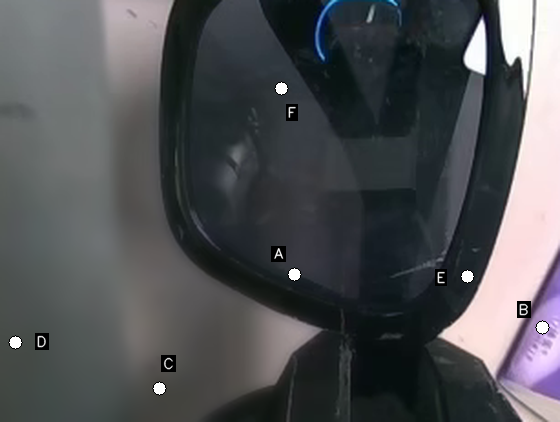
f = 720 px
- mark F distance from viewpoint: 10.9 cm
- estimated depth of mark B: 26.5 cm
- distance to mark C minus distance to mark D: 4.6 cm
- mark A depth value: 11.3 cm
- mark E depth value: 11.0 cm
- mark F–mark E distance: 4.0 cm
